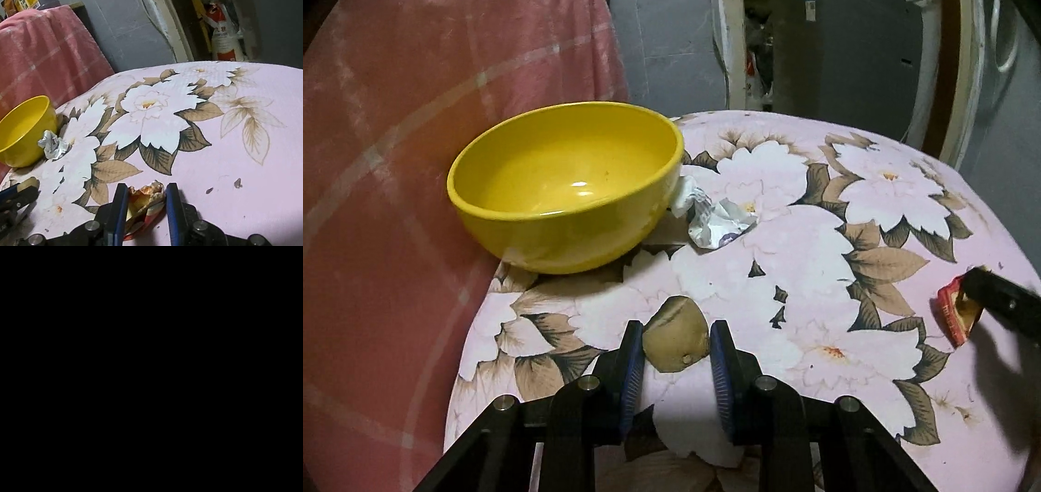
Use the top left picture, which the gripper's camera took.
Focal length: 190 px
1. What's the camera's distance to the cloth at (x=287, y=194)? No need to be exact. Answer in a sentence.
In this image, the depth of the cloth at (x=287, y=194) is roughly 8 centimetres.
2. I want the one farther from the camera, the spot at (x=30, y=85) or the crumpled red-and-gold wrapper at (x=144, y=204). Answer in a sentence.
Of the pair the spot at (x=30, y=85) and the crumpled red-and-gold wrapper at (x=144, y=204), the one farther out is the spot at (x=30, y=85).
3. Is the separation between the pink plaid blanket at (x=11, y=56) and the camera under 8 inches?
No
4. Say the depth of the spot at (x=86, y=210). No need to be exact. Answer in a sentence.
The spot at (x=86, y=210) appears at a camera distance of 15 centimetres.
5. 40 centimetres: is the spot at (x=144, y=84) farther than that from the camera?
No
